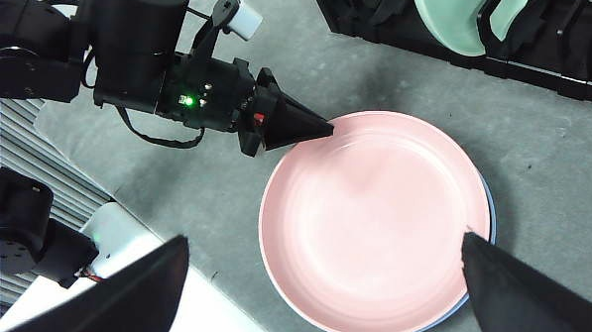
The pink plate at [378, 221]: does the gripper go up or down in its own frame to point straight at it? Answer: Down
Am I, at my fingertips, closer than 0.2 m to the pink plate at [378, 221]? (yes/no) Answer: No
